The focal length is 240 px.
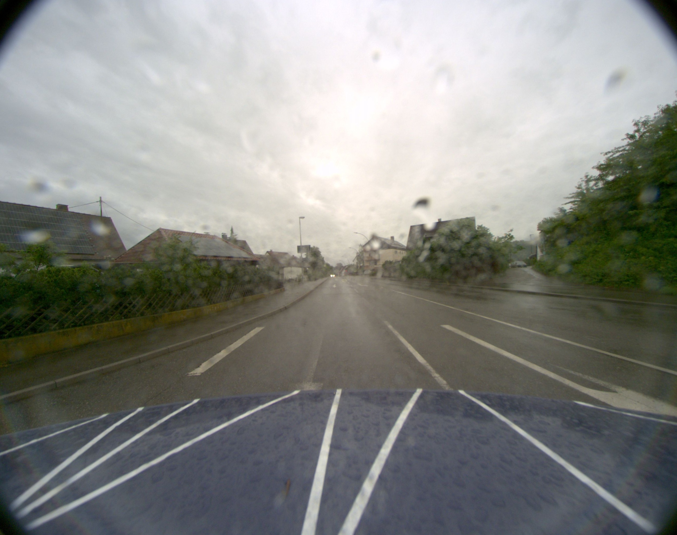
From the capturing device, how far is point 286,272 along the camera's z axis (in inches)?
1469

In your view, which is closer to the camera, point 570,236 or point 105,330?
point 105,330

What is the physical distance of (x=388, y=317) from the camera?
8.01 metres

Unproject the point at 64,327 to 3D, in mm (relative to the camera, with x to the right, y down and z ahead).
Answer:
(-5910, 1227, 5096)

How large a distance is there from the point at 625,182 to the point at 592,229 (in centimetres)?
1041

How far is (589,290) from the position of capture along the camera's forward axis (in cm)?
1246

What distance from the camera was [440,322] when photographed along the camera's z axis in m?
7.09

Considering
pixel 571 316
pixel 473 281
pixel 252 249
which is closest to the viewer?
pixel 571 316

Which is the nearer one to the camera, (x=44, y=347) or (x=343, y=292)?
(x=44, y=347)

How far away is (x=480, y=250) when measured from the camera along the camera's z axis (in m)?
19.7

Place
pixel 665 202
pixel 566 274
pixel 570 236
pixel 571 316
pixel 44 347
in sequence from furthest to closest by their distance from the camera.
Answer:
1. pixel 570 236
2. pixel 566 274
3. pixel 665 202
4. pixel 571 316
5. pixel 44 347

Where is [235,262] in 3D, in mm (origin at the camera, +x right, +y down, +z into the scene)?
(-8081, -562, 18461)

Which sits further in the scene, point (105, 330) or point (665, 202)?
point (665, 202)

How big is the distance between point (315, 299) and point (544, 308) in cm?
1009

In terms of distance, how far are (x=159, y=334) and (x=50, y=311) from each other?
212 cm

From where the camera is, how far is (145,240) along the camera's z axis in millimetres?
17727

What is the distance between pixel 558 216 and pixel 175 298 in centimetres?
3217

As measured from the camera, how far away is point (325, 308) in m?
10.2

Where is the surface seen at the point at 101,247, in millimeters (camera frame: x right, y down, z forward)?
(-22932, -2168, 22905)

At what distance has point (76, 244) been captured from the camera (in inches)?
842

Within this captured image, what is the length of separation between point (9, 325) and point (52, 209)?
2771cm

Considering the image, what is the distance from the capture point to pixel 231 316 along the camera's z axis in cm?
878

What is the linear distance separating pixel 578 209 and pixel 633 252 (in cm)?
899
